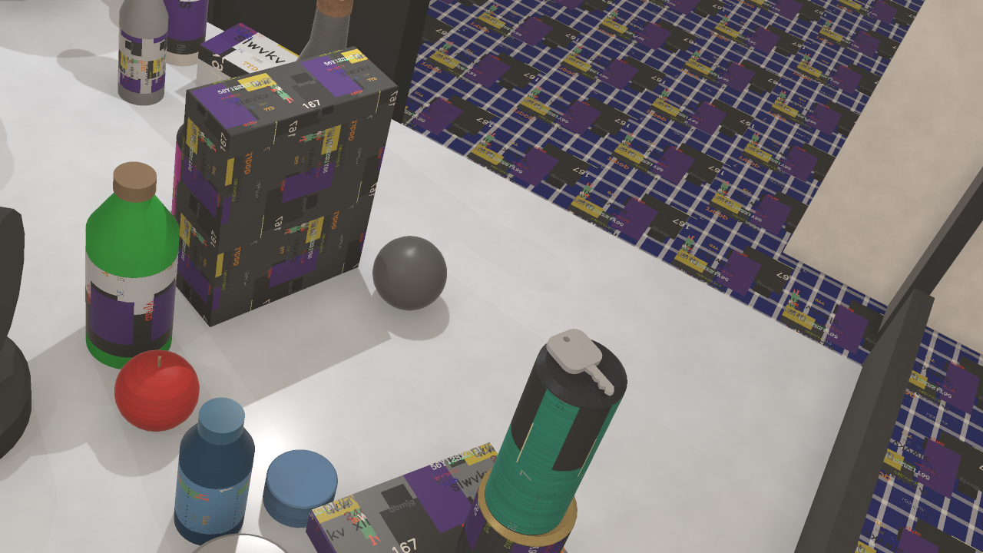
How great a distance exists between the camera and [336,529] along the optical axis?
0.829 m

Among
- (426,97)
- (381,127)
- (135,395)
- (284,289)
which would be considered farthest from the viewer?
(426,97)

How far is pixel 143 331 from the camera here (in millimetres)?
895

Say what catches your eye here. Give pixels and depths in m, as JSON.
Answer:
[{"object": "can", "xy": [551, 443], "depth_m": 0.650}, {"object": "ball", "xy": [409, 273], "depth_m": 0.995}]

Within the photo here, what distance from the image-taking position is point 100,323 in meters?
0.888

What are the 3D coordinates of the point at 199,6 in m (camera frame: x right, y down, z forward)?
(-0.300, -0.277, 1.178)

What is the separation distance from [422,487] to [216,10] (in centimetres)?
189.3

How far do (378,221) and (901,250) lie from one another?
5.415 ft

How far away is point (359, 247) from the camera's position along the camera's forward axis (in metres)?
1.045

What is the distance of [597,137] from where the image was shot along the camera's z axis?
2.735 m

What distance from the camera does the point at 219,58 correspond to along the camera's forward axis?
3.694ft

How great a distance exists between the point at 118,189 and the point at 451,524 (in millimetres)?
343

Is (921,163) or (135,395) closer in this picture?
(135,395)

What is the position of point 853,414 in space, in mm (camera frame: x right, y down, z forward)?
(325, 124, 1032)

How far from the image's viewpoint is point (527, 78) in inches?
111.98

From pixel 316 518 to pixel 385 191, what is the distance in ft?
1.355

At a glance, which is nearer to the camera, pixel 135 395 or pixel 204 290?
pixel 135 395

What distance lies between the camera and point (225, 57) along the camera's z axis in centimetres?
112.4
